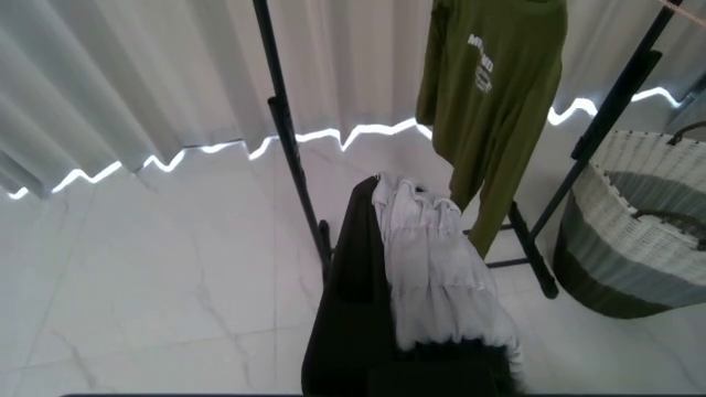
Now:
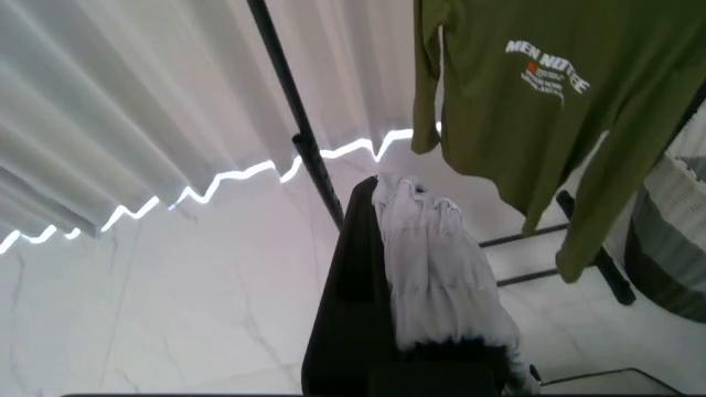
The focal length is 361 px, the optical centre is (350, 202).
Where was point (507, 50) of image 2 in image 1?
[469, 43]
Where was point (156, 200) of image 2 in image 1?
[117, 165]
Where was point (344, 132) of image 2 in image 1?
[315, 118]
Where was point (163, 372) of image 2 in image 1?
[106, 335]
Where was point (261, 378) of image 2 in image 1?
[209, 346]
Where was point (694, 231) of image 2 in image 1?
[605, 229]
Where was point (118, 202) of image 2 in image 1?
[76, 164]
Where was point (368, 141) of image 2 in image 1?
[336, 131]
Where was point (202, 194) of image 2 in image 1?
[166, 163]
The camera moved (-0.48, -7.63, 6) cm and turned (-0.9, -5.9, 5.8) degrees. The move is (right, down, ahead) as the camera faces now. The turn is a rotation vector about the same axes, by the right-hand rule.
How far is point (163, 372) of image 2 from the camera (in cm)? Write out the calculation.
Same point in image 1: (106, 335)
Lens distortion: small
Corrected for the turn = (106, 335) rotated by (0.9, 5.9, -5.8) degrees = (171, 342)
Shift in y = 342 - 372 = -30 px
Pixels from centre = 342 - 202 = 140 px
Depth = (focal length * move down - pixels from centre * move ahead) / shift = (361 * (-7.63) - 140 * 6) / (-30) = (-2754.43 - 840) / (-30) = -3594.43 / (-30) = 119.8 cm
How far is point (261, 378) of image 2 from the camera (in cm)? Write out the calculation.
Same point in image 1: (209, 346)
Lens distortion: small
Corrected for the turn = (209, 346) rotated by (0.9, 5.9, -5.8) degrees = (265, 346)
Shift in y = 346 - 378 = -32 px
Pixels from centre = 346 - 202 = 144 px
Depth = (focal length * move down - pixels from centre * move ahead) / shift = (361 * (-7.63) - 144 * 6) / (-32) = (-2754.43 - 864) / (-32) = -3618.43 / (-32) = 113.1 cm
